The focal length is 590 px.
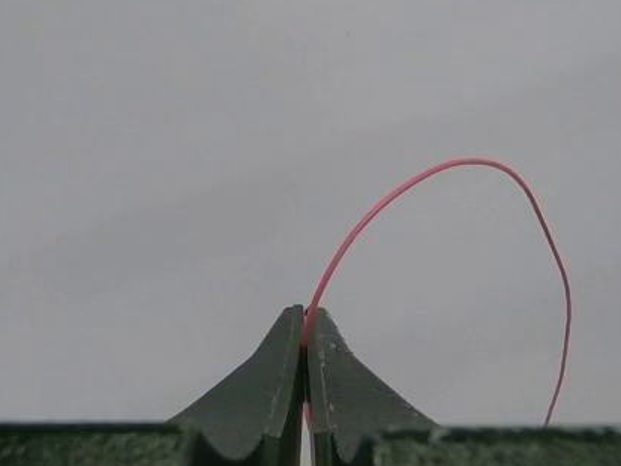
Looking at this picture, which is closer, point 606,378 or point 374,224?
point 374,224

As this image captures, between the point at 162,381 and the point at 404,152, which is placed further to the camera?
the point at 162,381

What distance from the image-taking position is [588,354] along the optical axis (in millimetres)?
470

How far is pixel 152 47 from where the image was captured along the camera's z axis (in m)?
0.375

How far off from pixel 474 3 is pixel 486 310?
22.1cm

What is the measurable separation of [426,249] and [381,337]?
0.262 ft

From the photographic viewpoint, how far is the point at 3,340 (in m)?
0.447

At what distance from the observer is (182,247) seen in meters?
0.424

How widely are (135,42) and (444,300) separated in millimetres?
282

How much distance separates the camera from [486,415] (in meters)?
0.489

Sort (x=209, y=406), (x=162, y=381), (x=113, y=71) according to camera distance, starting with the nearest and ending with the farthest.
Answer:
(x=209, y=406) → (x=113, y=71) → (x=162, y=381)

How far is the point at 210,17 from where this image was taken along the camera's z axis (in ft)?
1.214

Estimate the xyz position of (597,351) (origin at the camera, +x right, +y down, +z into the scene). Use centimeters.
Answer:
(23.2, 9.6, 47.0)

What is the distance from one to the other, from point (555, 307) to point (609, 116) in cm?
14.8

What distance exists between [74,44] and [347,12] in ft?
0.566

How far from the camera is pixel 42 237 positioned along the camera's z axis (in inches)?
16.43

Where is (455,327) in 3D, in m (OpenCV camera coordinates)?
(0.113, 0.074, 0.456)

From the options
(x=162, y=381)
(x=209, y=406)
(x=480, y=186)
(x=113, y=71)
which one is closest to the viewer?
(x=209, y=406)

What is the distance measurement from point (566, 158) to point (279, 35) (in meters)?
0.213

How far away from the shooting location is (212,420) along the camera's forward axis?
7.7 cm

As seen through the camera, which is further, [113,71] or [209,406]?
[113,71]

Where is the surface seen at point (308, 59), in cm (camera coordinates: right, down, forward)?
(-0.1, -11.1, 38.0)

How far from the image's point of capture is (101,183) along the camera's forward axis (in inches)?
15.94
